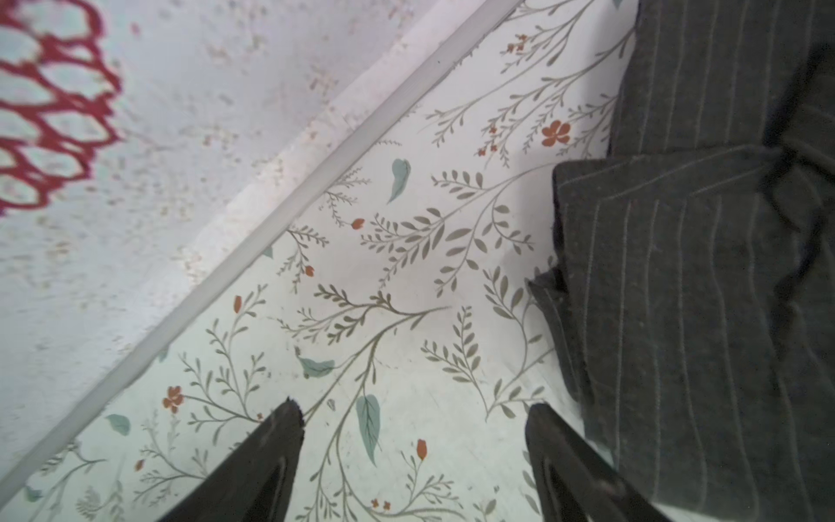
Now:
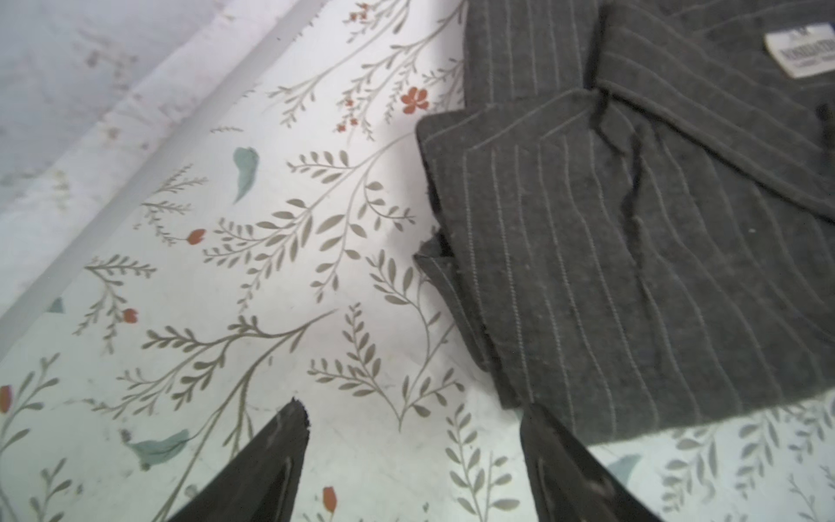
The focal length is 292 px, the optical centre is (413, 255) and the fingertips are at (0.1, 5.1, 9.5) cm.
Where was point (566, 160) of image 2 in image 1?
[716, 222]
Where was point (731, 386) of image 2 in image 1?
out of view
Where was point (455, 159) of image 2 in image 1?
[588, 207]
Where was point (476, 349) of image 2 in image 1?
[571, 379]
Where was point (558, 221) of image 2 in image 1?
[688, 286]
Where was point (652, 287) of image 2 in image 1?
[790, 384]
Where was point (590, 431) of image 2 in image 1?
[674, 492]
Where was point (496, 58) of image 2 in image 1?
[655, 105]
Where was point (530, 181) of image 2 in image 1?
[665, 238]
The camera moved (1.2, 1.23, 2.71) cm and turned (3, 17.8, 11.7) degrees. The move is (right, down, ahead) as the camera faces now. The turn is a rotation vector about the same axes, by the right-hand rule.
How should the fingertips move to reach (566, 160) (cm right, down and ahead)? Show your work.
Same point in image 1: (716, 222)
Lens distortion: small, but non-square pixels can throw off triangulation
Depth by eye ≈ 13.0 cm
Right of the camera ≈ 6.8 cm
Down from the camera ≈ -4.0 cm
From the fingertips = (right, down, depth) - fingertips = (6.8, -4.0, 13.0) - (0.1, 5.1, 9.5) = (6.7, -9.1, 3.5) cm
Between the fingers? no
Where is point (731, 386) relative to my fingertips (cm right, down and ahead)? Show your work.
Same point in image 1: out of view, so can't triangulate
Depth by eye ≈ 9.1 cm
Right of the camera ≈ 9.9 cm
Down from the camera ≈ 3.8 cm
From the fingertips = (right, down, depth) - fingertips = (9.9, 3.8, 9.1) - (0.1, 5.1, 9.5) = (9.8, -1.3, -0.4) cm
Between the fingers? no
